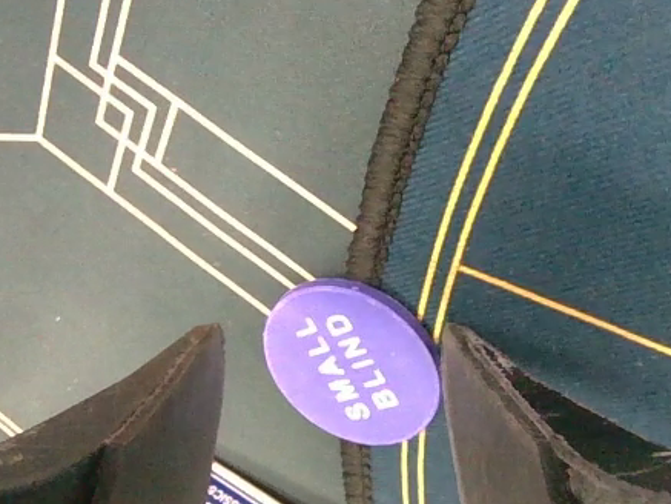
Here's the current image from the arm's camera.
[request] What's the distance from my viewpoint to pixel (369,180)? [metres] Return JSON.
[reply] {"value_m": 0.145}
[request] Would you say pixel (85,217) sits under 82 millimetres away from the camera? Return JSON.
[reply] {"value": false}
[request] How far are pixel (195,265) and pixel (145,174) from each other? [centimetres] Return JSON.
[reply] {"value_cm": 2.8}
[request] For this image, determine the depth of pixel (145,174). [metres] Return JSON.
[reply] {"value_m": 0.180}
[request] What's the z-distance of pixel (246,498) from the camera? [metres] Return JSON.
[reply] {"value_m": 0.212}
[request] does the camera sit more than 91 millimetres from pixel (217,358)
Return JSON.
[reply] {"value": true}
